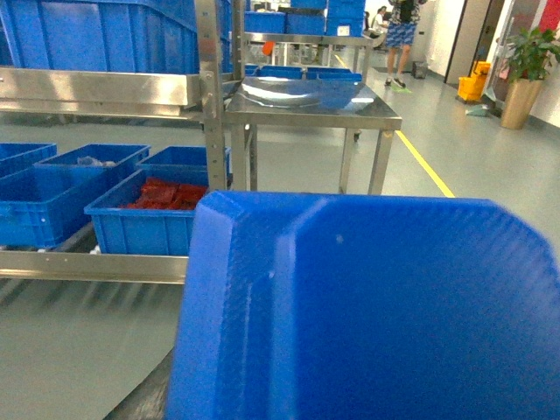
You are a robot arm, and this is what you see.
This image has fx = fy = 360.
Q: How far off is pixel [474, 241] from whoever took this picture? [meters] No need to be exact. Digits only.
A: 0.07
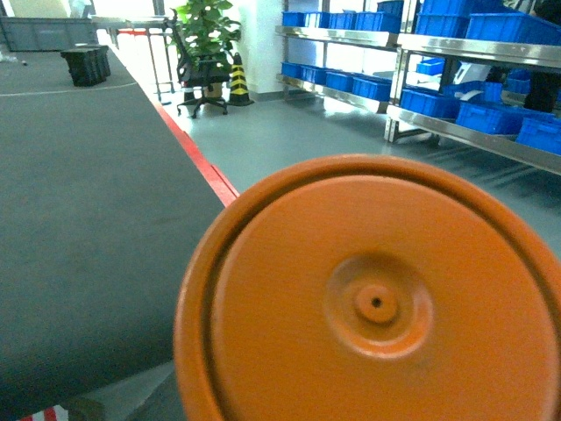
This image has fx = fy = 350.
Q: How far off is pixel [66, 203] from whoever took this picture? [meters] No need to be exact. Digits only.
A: 0.60
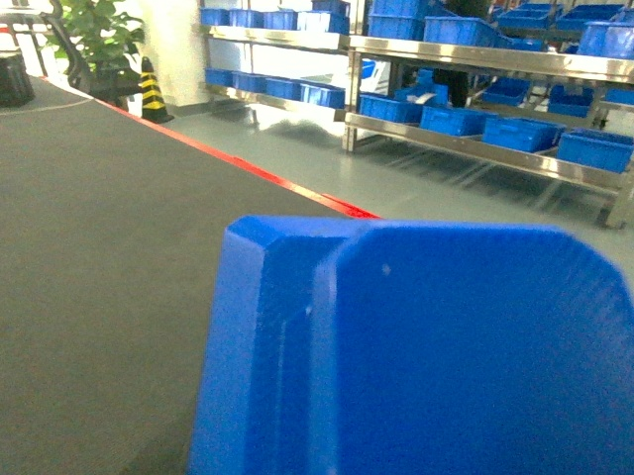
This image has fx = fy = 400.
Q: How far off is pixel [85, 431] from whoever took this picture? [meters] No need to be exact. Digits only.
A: 0.30
